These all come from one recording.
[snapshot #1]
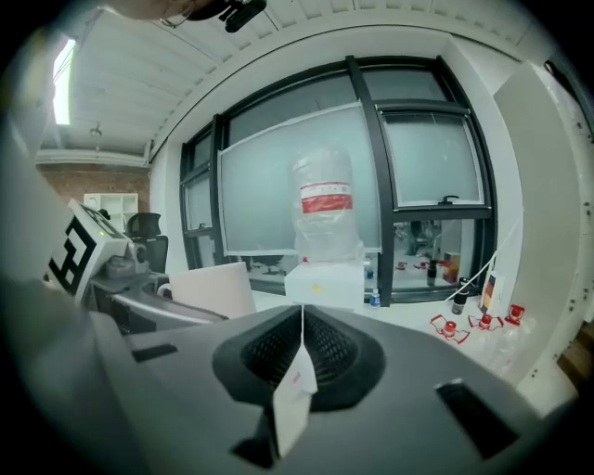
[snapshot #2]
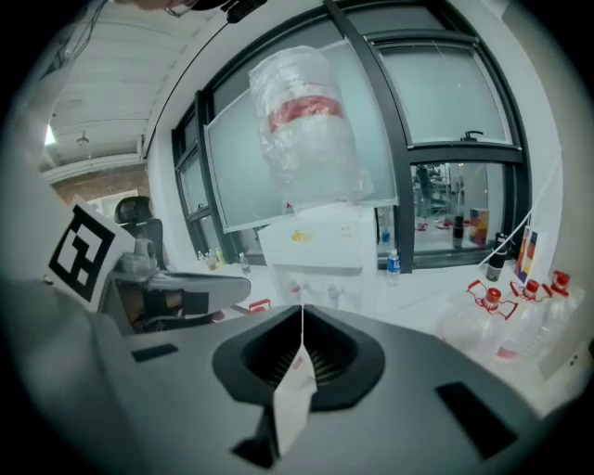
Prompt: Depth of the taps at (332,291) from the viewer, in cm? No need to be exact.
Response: 30 centimetres or so.

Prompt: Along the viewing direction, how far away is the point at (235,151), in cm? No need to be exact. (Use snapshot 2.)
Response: Close to 109 centimetres.

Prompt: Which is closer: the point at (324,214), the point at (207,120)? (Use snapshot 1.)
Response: Looks like the point at (324,214).

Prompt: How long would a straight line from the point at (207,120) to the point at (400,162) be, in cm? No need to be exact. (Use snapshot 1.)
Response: That's roughly 228 centimetres.

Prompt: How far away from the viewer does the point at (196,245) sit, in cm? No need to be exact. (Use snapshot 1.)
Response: That's 183 centimetres.

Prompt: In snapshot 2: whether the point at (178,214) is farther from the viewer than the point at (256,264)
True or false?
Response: True.

